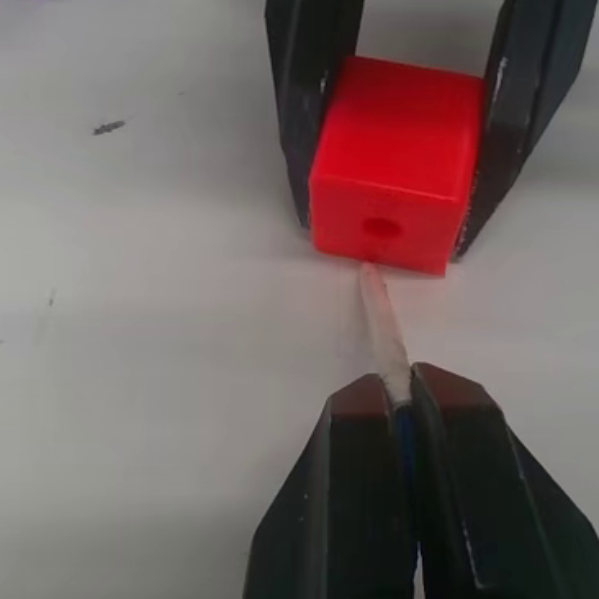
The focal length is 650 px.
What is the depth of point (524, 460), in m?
0.072
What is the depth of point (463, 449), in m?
0.071
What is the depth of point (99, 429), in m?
0.121
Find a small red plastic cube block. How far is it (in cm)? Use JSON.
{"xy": [393, 172], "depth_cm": 11.4}
